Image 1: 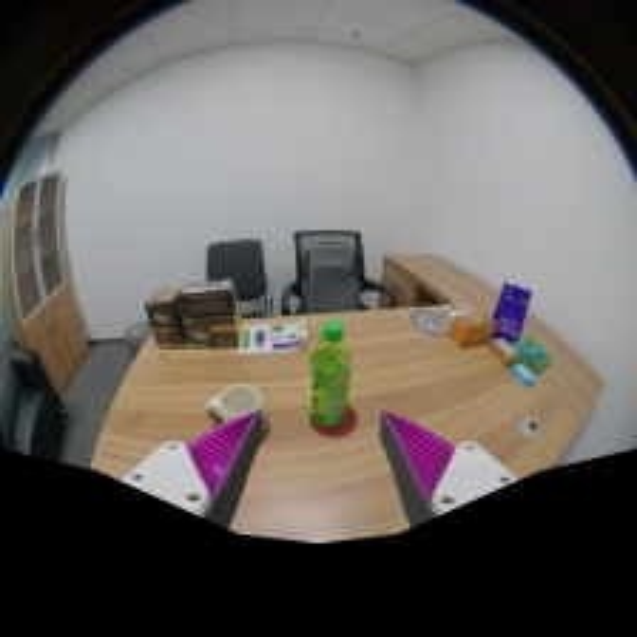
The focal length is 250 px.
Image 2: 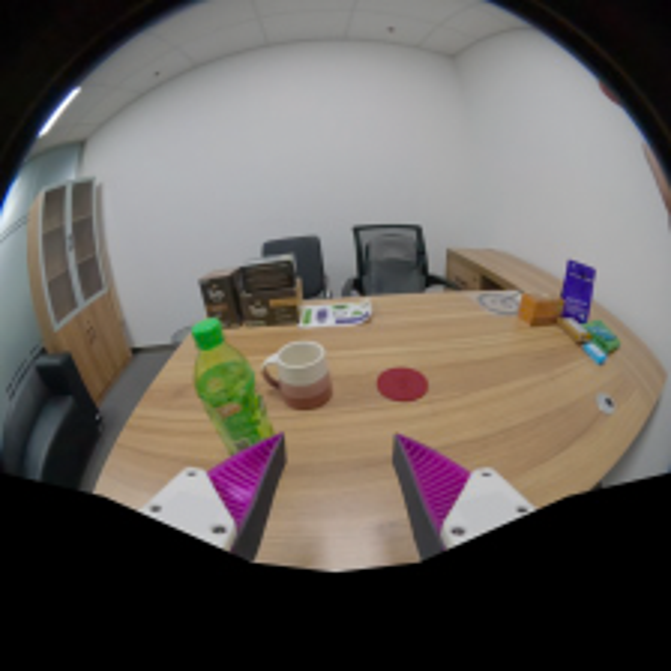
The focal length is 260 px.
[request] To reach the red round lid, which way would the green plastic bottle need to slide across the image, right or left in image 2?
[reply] right
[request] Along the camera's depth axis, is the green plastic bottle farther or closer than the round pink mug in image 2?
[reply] closer
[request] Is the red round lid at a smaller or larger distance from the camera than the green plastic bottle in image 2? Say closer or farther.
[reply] farther
